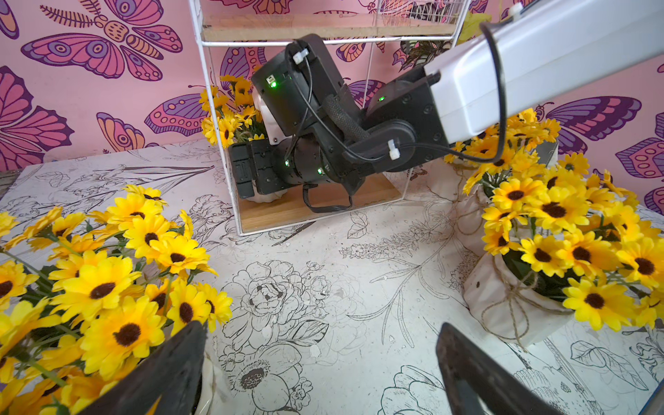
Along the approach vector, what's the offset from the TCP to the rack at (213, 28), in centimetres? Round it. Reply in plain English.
Along the tool axis, the rack at (213, 28) sits beyond the tool tip by 20 centimetres.
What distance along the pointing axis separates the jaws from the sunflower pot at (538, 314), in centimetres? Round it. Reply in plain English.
Only counting the approach direction, the sunflower pot at (538, 314) is forward of the fingertip plane by 9 centimetres.
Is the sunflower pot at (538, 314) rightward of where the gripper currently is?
yes
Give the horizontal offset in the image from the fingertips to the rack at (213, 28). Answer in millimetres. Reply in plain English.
Measured sideways from the fingers, the position of the rack at (213, 28) is 98 millimetres left.
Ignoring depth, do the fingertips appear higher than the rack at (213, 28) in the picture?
No.
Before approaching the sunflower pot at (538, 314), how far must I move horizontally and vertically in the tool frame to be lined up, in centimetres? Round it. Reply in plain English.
The sideways and vertical offset from the gripper's axis to the sunflower pot at (538, 314) is 21 centimetres right and 11 centimetres down.
